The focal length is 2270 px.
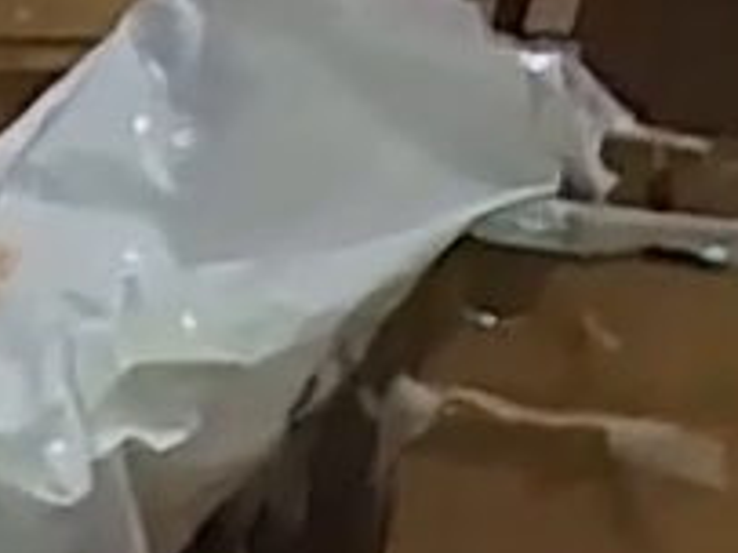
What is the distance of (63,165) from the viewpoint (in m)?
1.55

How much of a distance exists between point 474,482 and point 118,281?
1.002 feet

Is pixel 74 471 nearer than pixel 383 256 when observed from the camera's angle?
Yes

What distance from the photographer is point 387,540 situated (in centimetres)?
162.8

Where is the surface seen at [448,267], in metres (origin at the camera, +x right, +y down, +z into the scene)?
(0.056, -0.006, 1.604)

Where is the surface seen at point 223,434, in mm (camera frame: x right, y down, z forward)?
(-93, 101, 1450)

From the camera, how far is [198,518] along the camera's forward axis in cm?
151.4

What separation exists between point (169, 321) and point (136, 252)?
71 mm

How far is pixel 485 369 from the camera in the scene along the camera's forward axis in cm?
158.4

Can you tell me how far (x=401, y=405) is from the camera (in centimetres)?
153.6

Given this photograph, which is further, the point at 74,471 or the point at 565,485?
the point at 565,485

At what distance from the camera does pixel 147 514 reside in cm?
148.9

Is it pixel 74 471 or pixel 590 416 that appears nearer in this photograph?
pixel 74 471

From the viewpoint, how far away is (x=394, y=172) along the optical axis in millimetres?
1517

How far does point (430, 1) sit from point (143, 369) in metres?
0.33

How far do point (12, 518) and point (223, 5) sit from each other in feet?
1.46

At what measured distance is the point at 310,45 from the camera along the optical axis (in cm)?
155.7

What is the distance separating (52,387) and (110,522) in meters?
0.10

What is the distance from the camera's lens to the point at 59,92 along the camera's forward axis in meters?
1.63

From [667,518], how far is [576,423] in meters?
0.09

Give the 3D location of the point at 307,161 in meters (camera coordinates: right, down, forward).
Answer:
(-0.042, -0.077, 1.536)
